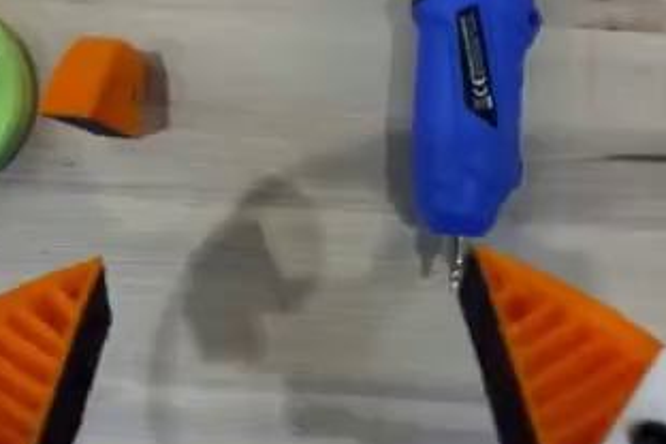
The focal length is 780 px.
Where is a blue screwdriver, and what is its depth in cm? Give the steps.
Location: (479, 20)
Edge pixels: (417, 73), (524, 73)
Span in pixels = 524 − 417 = 107 px
True span ≈ 4.5 cm
Distance from the camera = focal length × true span / span in pixels = 780 × 4.5 / 107 = 32.8 cm
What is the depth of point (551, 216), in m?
0.368
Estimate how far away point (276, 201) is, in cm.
37.3
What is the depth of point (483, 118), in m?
0.324
